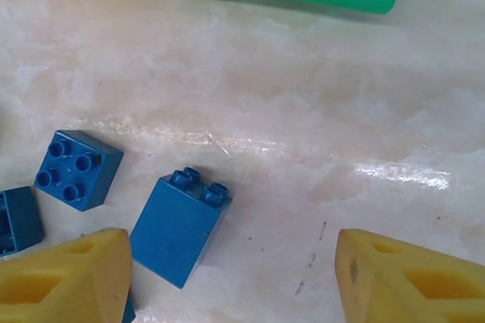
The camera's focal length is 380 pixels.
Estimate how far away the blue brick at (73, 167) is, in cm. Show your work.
True size ~ 3.6 cm
Endpoints: (46, 154), (110, 185)
Apparent size = sqrt((110 - 46)**2 + (185 - 154)**2) = 71 px
Distance from the camera = focal length * true size / apparent size = 380 * 3.6 / 71 = 19.3 cm
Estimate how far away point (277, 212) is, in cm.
18.8
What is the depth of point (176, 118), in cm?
20.0
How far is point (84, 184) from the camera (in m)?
0.186
